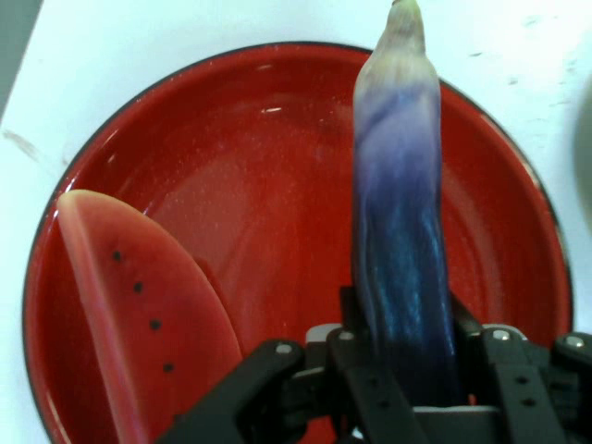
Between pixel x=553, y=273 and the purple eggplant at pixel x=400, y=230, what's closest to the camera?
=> the purple eggplant at pixel x=400, y=230
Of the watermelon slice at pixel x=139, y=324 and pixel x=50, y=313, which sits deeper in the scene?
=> pixel x=50, y=313
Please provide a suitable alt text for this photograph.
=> A robotic gripper holds an eggplant above a red plate with a watermelon slice on it.
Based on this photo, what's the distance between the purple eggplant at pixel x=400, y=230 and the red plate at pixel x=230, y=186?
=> 15.9 centimeters
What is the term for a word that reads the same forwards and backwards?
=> A palindrome
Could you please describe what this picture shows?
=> The picture shows a black gripper grasping a purple eggplant over a dark-rimmed red plate, on which a slice of watermelon lies to the left.
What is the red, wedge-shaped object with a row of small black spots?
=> A watermelon slice
